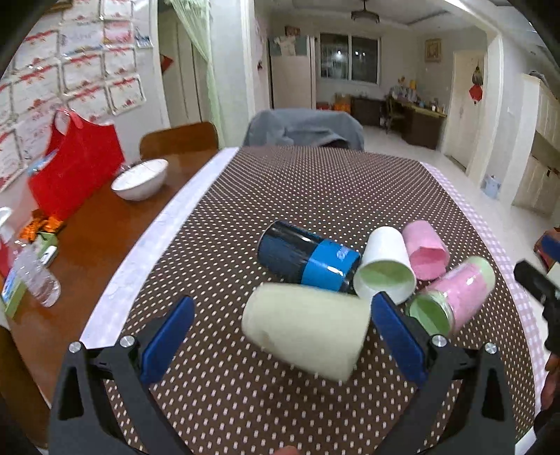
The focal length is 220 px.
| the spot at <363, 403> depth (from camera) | 15.1cm. |
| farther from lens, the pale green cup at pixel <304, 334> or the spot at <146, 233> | The spot at <146, 233>. |
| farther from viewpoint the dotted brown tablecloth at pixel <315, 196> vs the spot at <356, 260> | The dotted brown tablecloth at pixel <315, 196>. |
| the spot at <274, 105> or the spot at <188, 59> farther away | The spot at <274, 105>. |
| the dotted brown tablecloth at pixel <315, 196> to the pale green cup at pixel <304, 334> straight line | 31.6cm. |
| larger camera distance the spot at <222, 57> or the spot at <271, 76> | The spot at <271, 76>. |
